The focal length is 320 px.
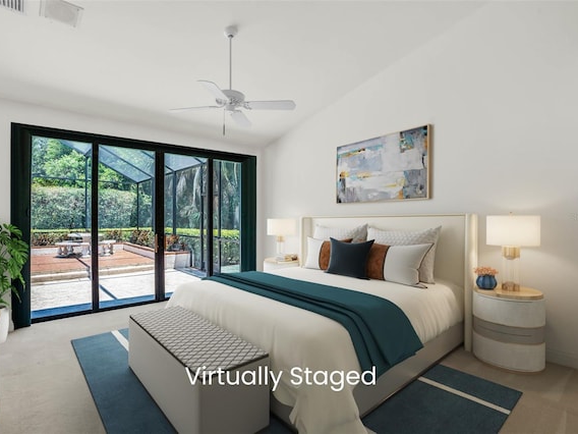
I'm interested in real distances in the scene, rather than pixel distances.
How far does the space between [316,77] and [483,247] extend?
254 cm

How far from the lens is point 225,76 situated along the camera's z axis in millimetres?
3434

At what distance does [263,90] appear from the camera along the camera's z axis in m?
3.77

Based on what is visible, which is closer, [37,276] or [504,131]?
[504,131]

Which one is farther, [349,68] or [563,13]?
[349,68]

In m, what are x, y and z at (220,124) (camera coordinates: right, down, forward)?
(-1.00, -1.33, 4.58)

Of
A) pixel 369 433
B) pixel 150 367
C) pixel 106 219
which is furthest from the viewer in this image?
pixel 106 219

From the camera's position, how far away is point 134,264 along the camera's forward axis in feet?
14.4

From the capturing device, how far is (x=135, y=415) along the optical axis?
1927mm

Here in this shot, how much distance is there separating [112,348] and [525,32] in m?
4.64

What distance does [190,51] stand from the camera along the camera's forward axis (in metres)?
2.99

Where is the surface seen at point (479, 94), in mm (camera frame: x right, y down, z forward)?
(1826, -1176, 3109)

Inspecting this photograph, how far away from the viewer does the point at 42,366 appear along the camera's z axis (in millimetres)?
2529

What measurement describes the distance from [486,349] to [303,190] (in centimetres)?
302

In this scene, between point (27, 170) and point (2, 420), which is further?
point (27, 170)

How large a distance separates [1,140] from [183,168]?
2080 millimetres

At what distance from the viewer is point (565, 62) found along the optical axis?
2.67 metres

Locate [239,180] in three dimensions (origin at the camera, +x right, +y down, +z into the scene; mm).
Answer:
(-857, -625, 5491)

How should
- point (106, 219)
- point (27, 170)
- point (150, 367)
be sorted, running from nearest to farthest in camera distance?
point (150, 367)
point (27, 170)
point (106, 219)

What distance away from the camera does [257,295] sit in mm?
2452

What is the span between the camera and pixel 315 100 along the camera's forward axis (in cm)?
427

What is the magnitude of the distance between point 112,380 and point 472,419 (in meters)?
2.43

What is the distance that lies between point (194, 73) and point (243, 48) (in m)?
0.62
